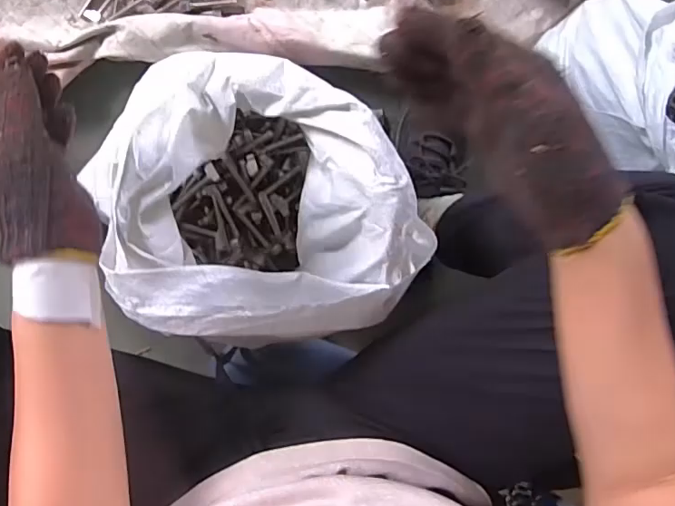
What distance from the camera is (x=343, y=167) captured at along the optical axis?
0.404 metres

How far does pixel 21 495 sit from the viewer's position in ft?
0.850

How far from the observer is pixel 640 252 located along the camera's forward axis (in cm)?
25.3

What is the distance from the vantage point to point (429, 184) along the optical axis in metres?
0.574

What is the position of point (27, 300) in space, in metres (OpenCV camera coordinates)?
(-0.164, 0.027, 0.263)

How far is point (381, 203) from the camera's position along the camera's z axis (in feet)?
1.289

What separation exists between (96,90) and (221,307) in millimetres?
330

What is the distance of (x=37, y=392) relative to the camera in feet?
0.872

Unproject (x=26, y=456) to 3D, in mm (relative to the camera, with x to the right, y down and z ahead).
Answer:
(-169, 118, 262)

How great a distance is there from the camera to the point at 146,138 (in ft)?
1.308

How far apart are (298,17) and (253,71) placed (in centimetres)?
21.8

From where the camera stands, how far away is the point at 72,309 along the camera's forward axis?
0.276m

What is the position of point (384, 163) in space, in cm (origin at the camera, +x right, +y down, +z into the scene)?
(3.3, -6.1, 38.4)

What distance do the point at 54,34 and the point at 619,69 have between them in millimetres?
602

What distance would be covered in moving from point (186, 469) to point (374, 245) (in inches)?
8.37

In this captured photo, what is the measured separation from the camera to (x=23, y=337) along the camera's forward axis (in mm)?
267
